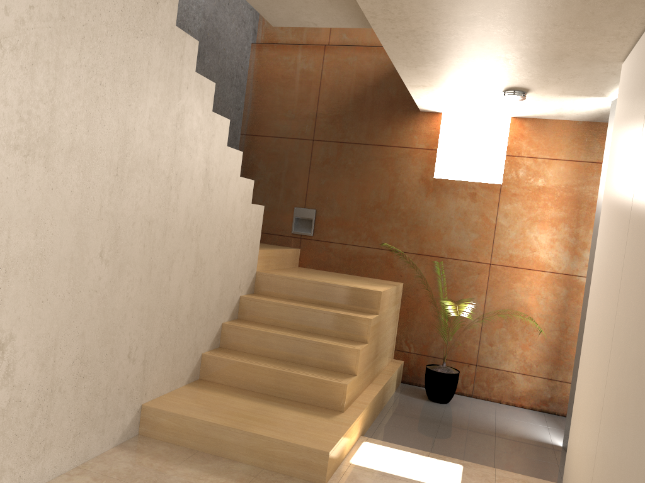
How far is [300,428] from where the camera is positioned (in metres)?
3.19

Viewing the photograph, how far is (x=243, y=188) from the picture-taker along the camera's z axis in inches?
163

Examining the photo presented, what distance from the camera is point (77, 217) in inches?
101

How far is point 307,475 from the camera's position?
9.65 ft

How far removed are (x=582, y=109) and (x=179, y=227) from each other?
3.22 meters

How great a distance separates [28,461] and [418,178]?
3.81m

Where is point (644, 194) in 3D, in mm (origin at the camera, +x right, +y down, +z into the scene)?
(1324, -193, 2299)

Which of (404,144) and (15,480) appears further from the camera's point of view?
(404,144)

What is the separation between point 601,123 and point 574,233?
95cm

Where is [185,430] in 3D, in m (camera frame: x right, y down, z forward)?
(-0.78, 1.07, 3.16)

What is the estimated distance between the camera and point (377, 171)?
5281 mm

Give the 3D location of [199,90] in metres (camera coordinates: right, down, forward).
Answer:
(-0.75, -0.92, 3.40)

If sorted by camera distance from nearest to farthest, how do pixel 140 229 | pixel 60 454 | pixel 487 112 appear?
pixel 60 454 < pixel 140 229 < pixel 487 112

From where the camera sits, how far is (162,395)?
3.45m

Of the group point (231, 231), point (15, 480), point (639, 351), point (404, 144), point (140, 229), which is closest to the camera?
point (639, 351)

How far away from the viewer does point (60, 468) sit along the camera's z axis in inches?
105

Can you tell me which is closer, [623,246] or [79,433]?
[623,246]

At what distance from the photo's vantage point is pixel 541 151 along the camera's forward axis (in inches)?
191

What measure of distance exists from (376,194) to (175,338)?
2518mm

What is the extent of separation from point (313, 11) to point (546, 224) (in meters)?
2.65

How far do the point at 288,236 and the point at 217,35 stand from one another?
1.98m

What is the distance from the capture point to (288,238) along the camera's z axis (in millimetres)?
5545

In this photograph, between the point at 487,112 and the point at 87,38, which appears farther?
the point at 487,112
